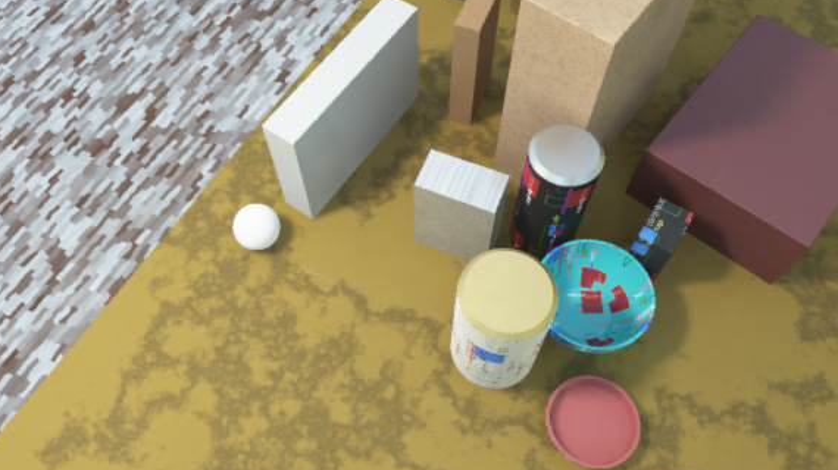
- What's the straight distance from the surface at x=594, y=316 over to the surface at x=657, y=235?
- 8.6 centimeters.
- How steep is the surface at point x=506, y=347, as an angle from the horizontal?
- 89°.
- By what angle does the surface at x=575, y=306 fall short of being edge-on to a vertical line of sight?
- 90°.
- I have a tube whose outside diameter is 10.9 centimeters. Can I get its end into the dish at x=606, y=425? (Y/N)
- N.
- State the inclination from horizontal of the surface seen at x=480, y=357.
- 90°.
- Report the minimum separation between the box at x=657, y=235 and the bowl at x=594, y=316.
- 0.5 centimeters.
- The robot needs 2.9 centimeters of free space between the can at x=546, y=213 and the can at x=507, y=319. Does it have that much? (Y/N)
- Y.
